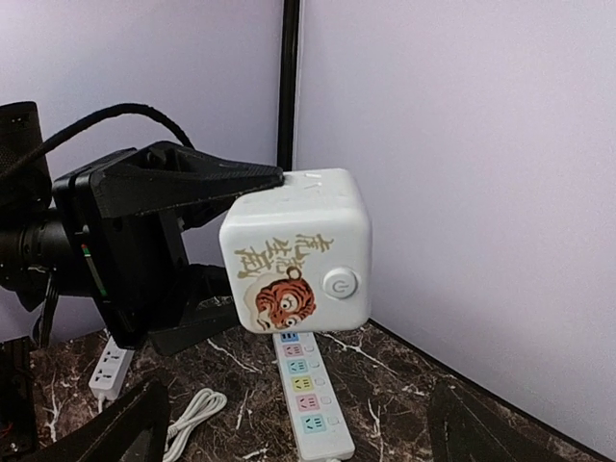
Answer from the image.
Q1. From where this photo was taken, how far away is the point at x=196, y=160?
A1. Looks like 15.8 cm.

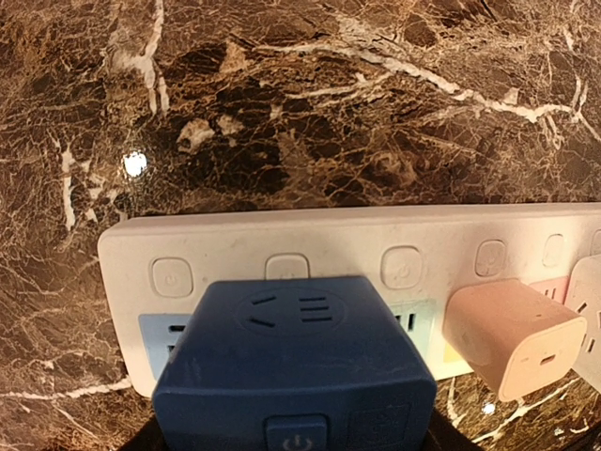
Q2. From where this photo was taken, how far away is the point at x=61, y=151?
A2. Looks like 12.5 cm.

